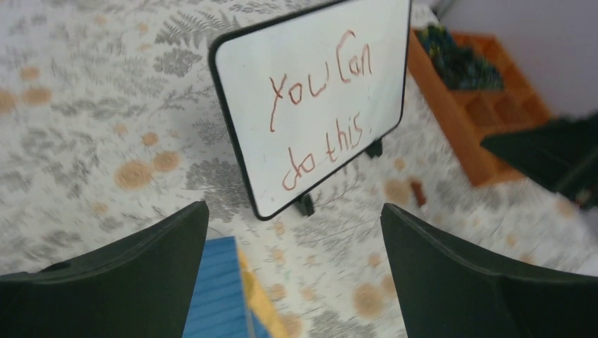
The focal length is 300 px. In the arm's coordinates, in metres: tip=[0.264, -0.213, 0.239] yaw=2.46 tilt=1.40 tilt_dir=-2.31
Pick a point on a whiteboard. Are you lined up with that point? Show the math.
Whiteboard: at (308, 68)
Going straight down, the gripper lands at: (238, 280)
Offset right in the picture ≈ 0.034 m
Offset up in the picture ≈ 0.194 m
Picture right, in the arm's axes = (cos(yaw), sin(yaw)) = (cos(2.46), sin(2.46)) = (-0.777, 0.630)
Picture up, in the arm's axes = (-sin(yaw), cos(yaw)) = (-0.630, -0.777)
Move = offset right × picture right + offset up × picture up = 0.034 × (-0.777, 0.630) + 0.194 × (-0.630, -0.777) = (-0.149, -0.129) m
New position = tip + move = (0.264, -0.213) + (-0.149, -0.129) = (0.115, -0.342) m
Distance to move = √((-0.149)² + (-0.129)²) = 0.197 m
Lined up (within 0.02 m)? 0.197 ≥ 0.02, so no
